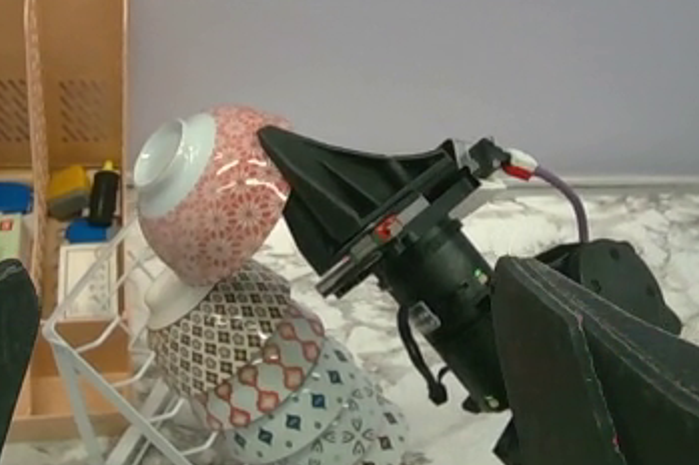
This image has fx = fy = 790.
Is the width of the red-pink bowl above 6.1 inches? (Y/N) N.
